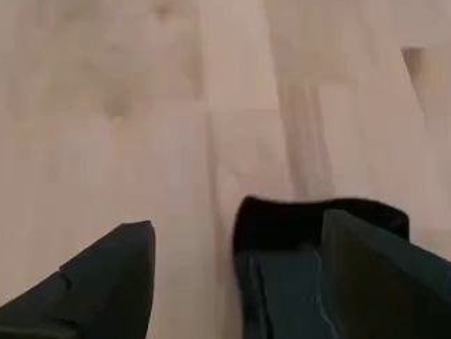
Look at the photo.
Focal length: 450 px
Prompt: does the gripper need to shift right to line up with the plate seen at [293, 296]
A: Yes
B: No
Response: A: Yes

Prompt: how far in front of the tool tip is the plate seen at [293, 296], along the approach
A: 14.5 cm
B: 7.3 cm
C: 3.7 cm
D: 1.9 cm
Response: B: 7.3 cm

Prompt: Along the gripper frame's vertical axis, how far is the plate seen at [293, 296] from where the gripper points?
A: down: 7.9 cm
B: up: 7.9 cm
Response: A: down: 7.9 cm

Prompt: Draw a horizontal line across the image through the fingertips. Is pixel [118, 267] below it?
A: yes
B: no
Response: A: yes

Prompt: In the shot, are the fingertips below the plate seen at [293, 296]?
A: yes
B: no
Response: B: no

